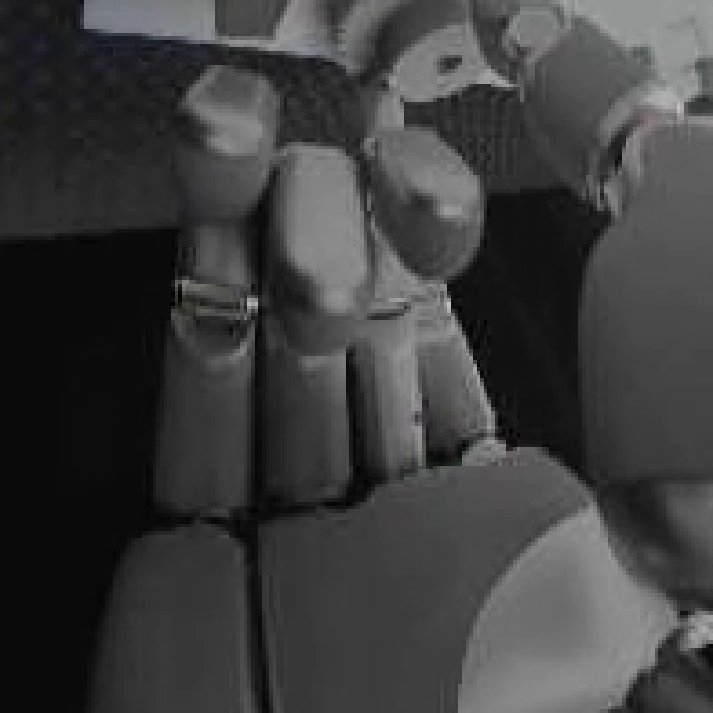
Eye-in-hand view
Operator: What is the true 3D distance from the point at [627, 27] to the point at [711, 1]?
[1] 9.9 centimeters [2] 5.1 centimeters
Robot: 2
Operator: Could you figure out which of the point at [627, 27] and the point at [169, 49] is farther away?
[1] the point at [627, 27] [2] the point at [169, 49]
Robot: 1
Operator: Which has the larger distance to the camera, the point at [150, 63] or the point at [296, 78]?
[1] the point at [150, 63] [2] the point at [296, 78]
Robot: 2
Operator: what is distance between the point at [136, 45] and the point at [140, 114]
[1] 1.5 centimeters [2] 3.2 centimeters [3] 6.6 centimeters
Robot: 2
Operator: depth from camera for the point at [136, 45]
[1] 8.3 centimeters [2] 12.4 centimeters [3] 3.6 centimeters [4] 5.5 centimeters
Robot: 2
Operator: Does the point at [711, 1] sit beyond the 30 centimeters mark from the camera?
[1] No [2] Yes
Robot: 1
